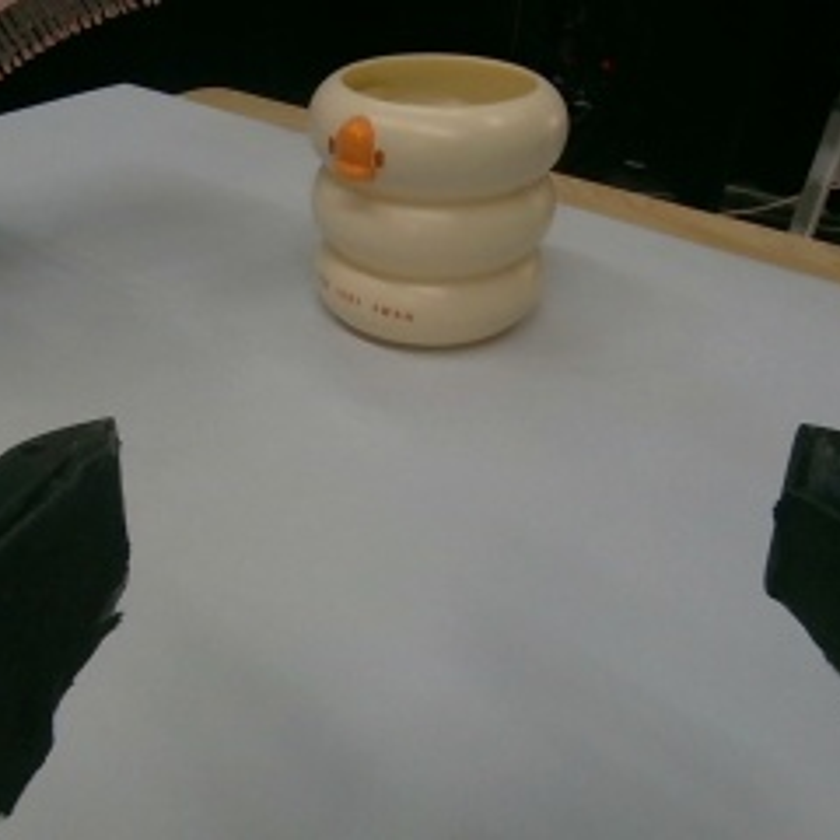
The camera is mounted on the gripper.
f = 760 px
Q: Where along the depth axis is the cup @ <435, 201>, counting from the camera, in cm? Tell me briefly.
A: The camera is separated from the cup @ <435, 201> by 28.1 centimeters.
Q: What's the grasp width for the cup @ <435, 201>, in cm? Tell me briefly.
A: The cup @ <435, 201> has a width of 9.6 centimeters.
